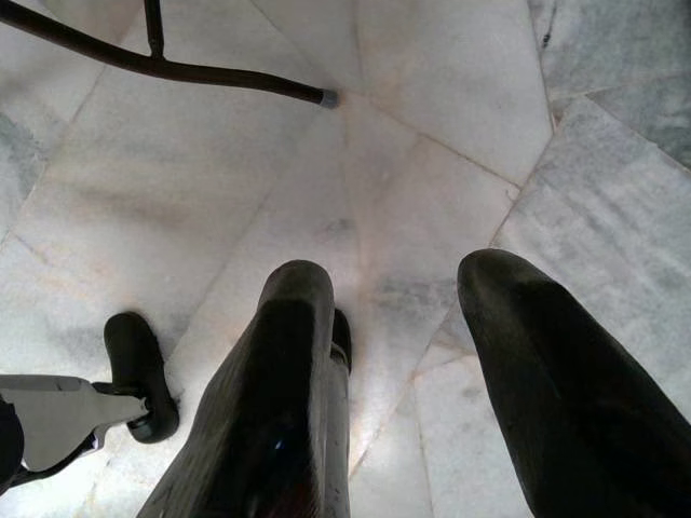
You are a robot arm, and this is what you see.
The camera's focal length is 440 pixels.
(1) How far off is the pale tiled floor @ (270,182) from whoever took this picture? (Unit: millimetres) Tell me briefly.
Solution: In this image, the depth of the pale tiled floor @ (270,182) is roughly 642 mm.
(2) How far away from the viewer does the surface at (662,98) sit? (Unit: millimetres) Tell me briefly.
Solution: From the lens, the surface at (662,98) is about 626 mm away.
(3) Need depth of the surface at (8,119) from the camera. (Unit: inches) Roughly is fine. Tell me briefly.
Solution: The z-distance from the camera to the surface at (8,119) is 26 in.
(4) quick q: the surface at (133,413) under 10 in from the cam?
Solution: No
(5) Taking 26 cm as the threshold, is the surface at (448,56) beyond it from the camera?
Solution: Yes
